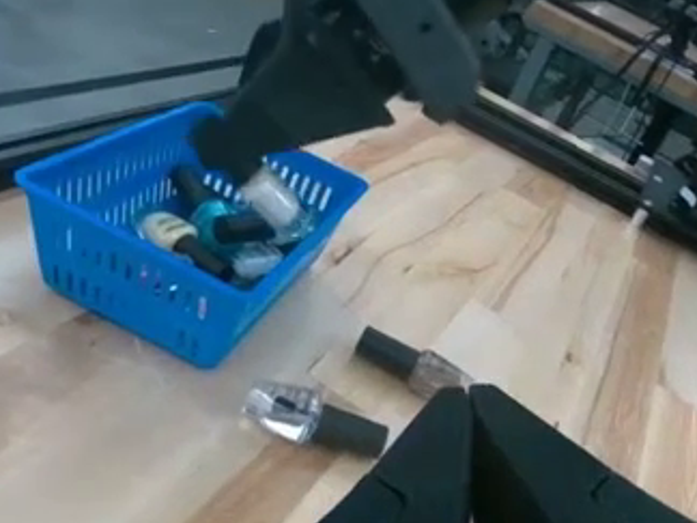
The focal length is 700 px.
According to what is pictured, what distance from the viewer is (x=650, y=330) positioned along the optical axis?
506 millimetres

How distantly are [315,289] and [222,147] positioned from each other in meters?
0.137

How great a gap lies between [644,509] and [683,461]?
373mm

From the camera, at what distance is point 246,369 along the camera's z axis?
0.334 metres

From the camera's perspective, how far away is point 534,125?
0.788 m

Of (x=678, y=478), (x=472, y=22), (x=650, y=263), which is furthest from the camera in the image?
(x=650, y=263)

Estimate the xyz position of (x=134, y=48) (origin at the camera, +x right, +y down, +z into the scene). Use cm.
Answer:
(-89.7, -89.9, 306.5)

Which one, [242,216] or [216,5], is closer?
[242,216]

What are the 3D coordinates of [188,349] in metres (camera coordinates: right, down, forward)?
(-0.071, 0.039, 0.316)

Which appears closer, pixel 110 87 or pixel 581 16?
pixel 581 16

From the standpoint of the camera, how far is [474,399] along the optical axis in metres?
0.099

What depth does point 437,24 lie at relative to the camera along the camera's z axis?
209mm

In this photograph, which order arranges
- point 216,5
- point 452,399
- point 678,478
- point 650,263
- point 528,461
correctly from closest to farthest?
1. point 528,461
2. point 452,399
3. point 678,478
4. point 650,263
5. point 216,5

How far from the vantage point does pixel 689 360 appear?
0.489m

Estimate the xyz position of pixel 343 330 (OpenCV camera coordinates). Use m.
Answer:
(-0.002, 0.038, 0.383)

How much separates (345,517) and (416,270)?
402mm

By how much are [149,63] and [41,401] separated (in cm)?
292.7

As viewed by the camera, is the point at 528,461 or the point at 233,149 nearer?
the point at 528,461

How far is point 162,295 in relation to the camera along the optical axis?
0.300 meters

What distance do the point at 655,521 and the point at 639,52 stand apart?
2035mm

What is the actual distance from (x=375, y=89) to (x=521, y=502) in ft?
0.700

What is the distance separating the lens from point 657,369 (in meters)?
0.464

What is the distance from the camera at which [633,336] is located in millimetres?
487
